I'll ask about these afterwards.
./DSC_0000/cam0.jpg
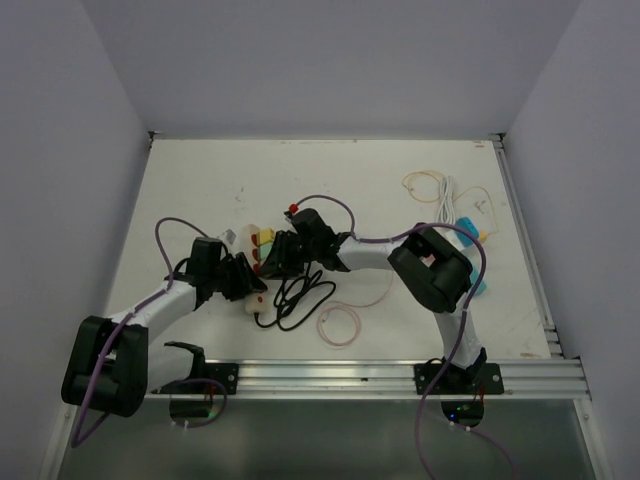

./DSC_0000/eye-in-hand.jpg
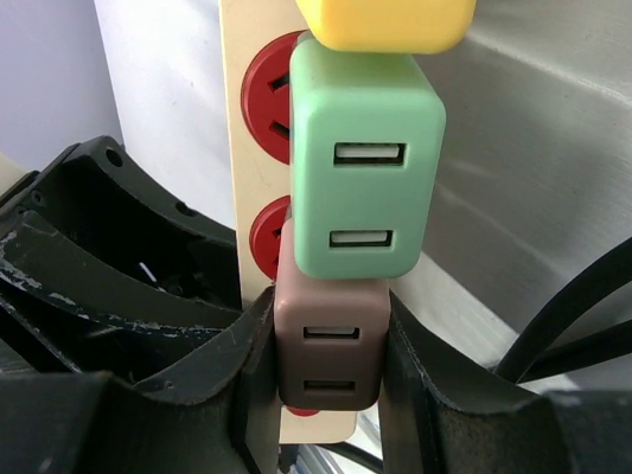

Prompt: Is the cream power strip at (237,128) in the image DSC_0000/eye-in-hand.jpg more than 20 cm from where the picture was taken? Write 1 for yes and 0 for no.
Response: 0

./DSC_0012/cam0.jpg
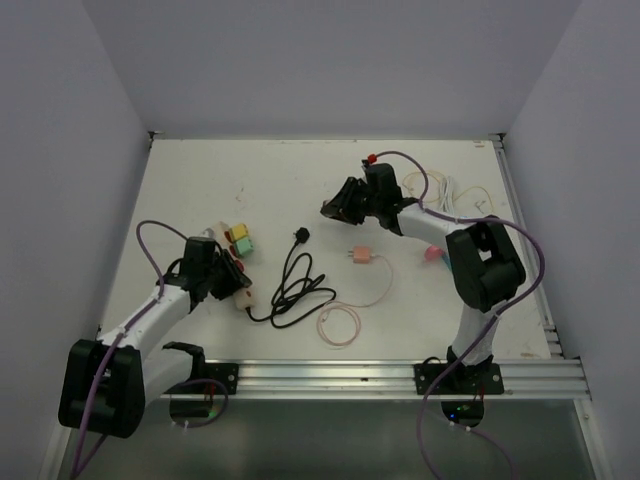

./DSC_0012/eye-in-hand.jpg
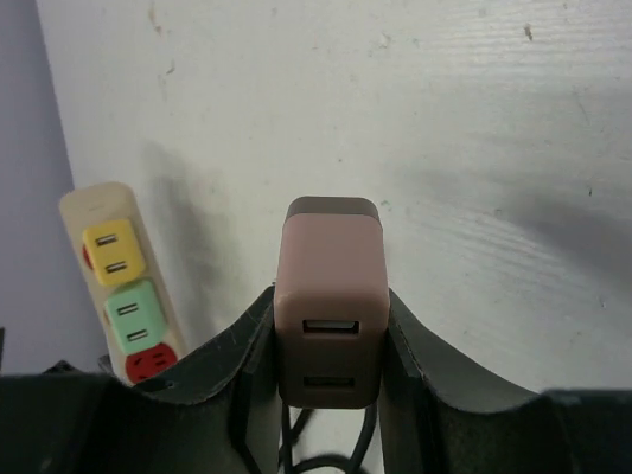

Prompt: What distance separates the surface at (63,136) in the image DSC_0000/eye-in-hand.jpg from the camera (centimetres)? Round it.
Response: 50 cm

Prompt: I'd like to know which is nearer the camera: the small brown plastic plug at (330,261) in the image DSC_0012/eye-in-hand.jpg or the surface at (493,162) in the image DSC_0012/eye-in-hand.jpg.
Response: The small brown plastic plug at (330,261) in the image DSC_0012/eye-in-hand.jpg

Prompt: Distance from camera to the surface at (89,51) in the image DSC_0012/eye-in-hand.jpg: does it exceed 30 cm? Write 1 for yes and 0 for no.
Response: 1

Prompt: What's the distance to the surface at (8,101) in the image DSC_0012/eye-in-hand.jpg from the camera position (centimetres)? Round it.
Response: 56 cm

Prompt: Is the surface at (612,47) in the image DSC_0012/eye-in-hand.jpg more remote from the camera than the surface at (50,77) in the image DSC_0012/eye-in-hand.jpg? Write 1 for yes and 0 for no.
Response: 0

